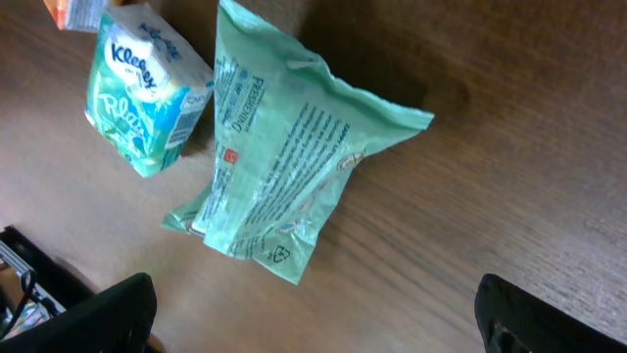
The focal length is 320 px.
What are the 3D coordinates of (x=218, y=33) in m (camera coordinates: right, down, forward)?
(-0.032, -0.049, 0.109)

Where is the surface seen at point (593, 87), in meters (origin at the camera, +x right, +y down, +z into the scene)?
(0.084, -0.026, 0.093)

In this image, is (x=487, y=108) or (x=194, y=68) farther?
(x=194, y=68)

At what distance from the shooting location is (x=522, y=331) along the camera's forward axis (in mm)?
74

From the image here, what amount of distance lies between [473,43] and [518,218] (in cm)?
6.6

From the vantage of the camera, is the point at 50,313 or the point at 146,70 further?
the point at 50,313

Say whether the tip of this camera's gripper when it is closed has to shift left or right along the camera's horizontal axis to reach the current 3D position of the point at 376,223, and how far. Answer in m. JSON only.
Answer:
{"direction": "right", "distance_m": 0.031}

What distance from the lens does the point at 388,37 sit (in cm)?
11.4

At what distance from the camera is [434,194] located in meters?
0.130

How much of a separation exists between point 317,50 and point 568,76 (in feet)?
0.278

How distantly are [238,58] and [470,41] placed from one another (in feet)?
0.251

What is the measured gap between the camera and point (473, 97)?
10.9 centimetres

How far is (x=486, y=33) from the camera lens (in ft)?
0.328

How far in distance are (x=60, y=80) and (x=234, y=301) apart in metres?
0.209

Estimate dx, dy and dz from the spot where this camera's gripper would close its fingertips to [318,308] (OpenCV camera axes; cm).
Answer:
(0.5, 4.8, 10.2)

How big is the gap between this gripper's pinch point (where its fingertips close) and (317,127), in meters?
0.052

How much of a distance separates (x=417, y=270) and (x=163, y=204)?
0.597 ft

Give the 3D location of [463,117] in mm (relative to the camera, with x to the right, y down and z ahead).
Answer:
(55, -21, 113)

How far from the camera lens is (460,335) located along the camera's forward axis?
0.153 meters

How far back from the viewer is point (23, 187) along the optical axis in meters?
0.367

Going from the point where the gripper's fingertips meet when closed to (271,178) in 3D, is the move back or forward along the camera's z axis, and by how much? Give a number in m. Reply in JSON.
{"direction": "forward", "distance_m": 0.022}

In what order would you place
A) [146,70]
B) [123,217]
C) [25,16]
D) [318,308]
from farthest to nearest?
[123,217] > [25,16] > [318,308] > [146,70]

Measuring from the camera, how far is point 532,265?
0.123 m

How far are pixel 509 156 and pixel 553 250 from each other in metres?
0.040

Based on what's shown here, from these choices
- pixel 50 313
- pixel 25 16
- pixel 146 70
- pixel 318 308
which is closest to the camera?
pixel 146 70

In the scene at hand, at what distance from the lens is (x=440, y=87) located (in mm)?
113

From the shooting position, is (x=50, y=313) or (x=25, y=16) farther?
(x=50, y=313)
